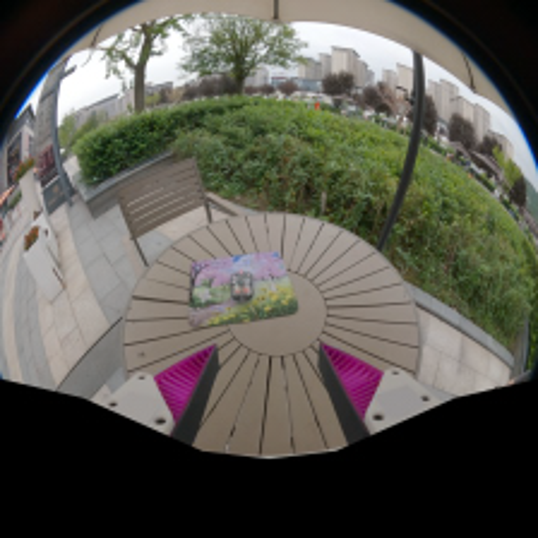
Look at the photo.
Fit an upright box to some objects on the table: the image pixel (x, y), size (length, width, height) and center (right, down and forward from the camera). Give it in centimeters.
1. colorful floral placemat: [258, 287]; [27.2, 21.5, 2.0]; [-7.8, 3.9, 55.3] cm

